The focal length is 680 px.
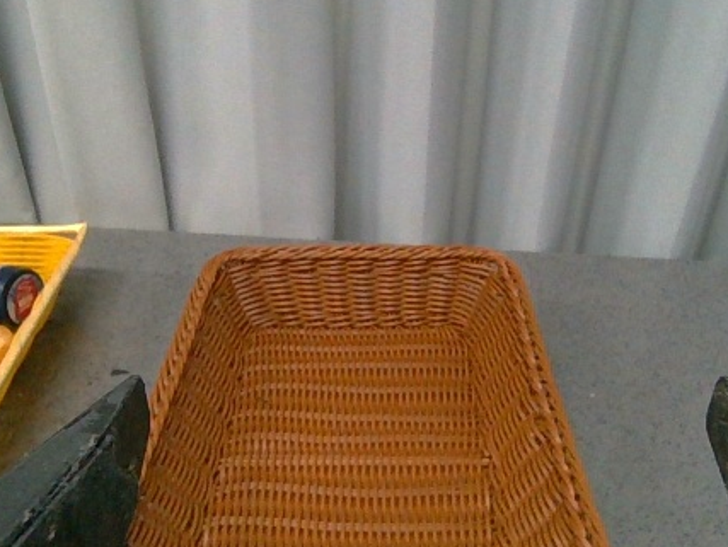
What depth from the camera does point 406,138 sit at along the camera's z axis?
621 millimetres

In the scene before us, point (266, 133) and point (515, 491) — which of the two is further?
point (266, 133)

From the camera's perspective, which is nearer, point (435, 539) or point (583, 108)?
point (435, 539)

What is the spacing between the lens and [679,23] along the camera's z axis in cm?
56.4

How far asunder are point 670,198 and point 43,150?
2.027 feet

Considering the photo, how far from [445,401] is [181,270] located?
29.7cm

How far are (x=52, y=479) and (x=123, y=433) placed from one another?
0.60 inches

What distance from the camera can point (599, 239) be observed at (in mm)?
708

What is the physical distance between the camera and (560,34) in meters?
0.568

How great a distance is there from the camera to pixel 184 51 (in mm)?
604

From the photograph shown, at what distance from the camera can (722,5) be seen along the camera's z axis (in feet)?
1.769

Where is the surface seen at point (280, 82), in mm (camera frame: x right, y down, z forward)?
(-74, -169, 594)

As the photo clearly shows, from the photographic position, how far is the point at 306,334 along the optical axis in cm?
54.2

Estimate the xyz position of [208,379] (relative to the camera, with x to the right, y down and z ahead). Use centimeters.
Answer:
(-10.4, 7.0, 45.7)

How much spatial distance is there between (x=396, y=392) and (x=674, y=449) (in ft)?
0.628

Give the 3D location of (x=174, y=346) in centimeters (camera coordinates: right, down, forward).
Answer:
(-12.3, 4.8, 44.4)

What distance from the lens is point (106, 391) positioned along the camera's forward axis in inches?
19.80

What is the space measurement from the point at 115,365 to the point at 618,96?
503mm

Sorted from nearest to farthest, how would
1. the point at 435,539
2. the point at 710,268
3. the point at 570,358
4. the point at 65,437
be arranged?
the point at 65,437
the point at 435,539
the point at 570,358
the point at 710,268

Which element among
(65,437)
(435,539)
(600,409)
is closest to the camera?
(65,437)

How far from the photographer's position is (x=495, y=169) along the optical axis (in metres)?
0.667

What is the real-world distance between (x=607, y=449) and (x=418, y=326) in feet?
0.555

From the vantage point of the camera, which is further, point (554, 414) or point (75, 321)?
point (75, 321)
